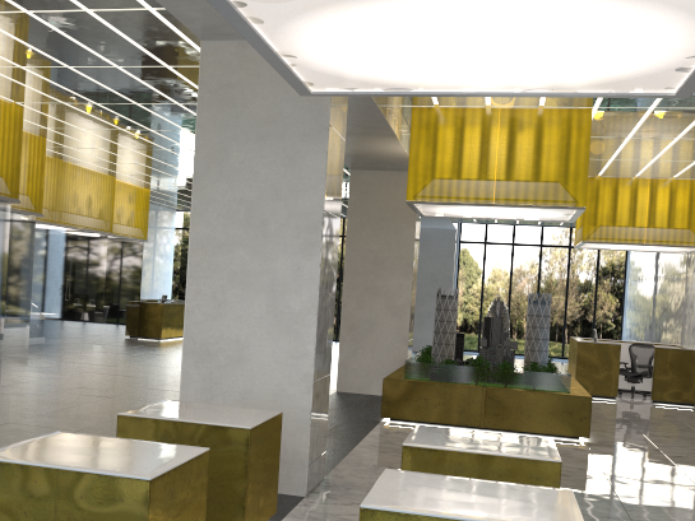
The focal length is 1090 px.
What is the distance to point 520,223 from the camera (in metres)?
50.6

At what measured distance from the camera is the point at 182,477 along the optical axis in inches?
302

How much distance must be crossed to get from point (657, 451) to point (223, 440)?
12292 millimetres

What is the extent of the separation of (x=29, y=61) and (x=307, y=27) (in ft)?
37.5

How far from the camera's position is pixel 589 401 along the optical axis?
2054cm

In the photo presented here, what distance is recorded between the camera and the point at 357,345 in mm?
26686

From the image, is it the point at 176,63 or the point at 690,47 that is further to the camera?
the point at 176,63

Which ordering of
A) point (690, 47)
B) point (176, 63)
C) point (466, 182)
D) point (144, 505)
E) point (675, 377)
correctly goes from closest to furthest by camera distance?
point (144, 505)
point (690, 47)
point (176, 63)
point (466, 182)
point (675, 377)

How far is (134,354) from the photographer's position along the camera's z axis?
33718 millimetres

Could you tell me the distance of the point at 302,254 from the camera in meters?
12.9

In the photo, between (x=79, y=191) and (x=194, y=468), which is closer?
(x=194, y=468)

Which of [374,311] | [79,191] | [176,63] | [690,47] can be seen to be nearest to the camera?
[690,47]

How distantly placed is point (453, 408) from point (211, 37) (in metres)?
10.1

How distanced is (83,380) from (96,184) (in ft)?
40.6

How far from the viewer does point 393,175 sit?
87.7 feet

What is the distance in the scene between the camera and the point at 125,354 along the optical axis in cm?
3342

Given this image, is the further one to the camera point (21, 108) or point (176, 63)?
point (21, 108)

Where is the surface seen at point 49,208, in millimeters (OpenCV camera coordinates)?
(-8801, -1584, 31473)

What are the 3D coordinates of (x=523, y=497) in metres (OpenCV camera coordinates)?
(1.12, 1.57, 7.52)

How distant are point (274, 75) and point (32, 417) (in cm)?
779

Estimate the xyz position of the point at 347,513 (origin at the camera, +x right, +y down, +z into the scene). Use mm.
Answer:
(-25, 2781, 12082)

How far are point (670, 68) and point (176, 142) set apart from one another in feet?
65.3

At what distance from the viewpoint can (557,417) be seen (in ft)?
67.6
